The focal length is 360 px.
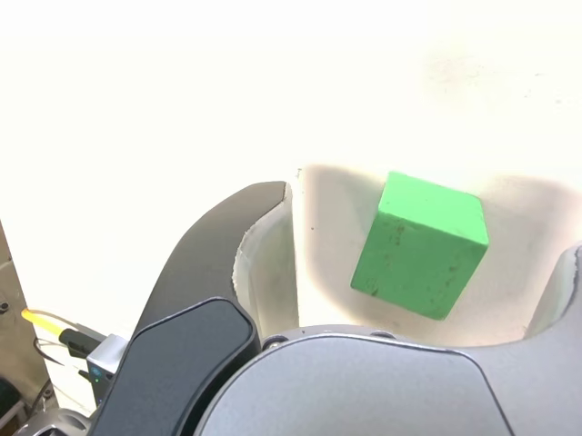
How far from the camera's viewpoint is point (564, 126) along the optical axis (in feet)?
0.42

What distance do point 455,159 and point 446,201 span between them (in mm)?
20

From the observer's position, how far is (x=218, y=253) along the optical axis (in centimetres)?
8.5

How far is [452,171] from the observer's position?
0.490ft

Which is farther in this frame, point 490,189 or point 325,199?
point 325,199

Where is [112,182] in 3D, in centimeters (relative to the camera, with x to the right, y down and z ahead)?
(-11.3, -2.3, 22.8)

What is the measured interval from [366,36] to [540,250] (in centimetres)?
11.9

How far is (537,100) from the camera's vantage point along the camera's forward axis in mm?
127

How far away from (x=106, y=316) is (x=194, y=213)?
16.7 centimetres

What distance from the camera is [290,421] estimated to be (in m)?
0.05

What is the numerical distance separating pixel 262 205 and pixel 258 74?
8.4 centimetres

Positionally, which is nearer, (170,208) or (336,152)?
(336,152)

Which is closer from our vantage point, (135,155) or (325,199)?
(325,199)

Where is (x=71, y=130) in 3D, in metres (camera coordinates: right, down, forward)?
(-0.132, -0.054, 0.215)

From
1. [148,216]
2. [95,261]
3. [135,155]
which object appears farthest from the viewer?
[95,261]

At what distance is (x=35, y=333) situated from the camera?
373 millimetres

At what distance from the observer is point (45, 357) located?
389mm

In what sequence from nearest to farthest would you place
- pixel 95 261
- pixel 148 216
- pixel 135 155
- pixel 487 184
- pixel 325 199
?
pixel 487 184, pixel 325 199, pixel 135 155, pixel 148 216, pixel 95 261

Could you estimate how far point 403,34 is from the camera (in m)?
0.13

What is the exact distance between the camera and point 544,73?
4.83 inches

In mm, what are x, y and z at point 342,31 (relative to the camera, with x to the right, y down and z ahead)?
(21, -73, 138)

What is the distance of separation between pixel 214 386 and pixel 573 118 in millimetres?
147

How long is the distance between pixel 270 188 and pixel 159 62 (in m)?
0.11
